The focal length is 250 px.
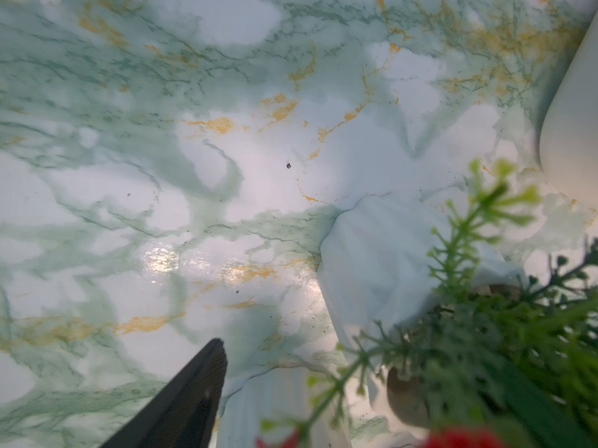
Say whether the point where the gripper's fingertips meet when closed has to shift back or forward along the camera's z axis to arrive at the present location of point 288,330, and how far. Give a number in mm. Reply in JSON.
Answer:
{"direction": "forward", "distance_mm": 84}

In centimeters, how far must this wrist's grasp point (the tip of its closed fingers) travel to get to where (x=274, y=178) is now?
8.4

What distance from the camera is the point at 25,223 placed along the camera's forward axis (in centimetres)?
12.8

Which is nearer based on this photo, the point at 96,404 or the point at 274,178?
the point at 274,178

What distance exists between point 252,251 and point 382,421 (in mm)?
212

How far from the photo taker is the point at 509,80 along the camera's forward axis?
0.474ft

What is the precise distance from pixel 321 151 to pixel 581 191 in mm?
173

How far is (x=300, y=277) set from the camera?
0.17 metres

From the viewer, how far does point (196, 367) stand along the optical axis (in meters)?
0.08

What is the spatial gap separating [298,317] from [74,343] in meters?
0.13

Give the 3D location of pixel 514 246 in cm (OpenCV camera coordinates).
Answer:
(17.9, 1.7, 19.7)

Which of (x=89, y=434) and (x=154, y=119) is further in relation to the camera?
(x=89, y=434)

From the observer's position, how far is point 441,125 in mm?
147

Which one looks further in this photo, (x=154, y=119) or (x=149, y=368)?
(x=149, y=368)

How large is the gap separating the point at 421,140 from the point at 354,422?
9.27 inches

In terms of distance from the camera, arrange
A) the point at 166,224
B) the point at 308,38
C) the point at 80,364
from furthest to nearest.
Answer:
1. the point at 80,364
2. the point at 166,224
3. the point at 308,38

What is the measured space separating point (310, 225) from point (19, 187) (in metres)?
0.14

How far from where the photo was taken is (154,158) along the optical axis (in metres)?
0.13

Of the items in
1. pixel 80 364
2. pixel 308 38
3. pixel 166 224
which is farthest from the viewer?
pixel 80 364

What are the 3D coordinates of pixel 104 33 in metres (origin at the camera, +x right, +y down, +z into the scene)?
(-0.081, -0.075, 0.106)

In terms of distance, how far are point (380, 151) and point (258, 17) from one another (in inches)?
3.54

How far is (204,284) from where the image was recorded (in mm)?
156

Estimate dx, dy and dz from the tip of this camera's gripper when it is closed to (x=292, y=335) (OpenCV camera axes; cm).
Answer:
(-1.1, 2.8, 8.6)

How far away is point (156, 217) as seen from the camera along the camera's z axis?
0.14 meters

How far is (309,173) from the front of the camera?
143 mm

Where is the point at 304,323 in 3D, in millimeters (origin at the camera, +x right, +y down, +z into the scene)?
(5, 65, 182)

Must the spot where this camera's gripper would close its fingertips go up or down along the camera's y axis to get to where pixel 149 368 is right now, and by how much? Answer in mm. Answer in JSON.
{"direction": "down", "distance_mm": 40}
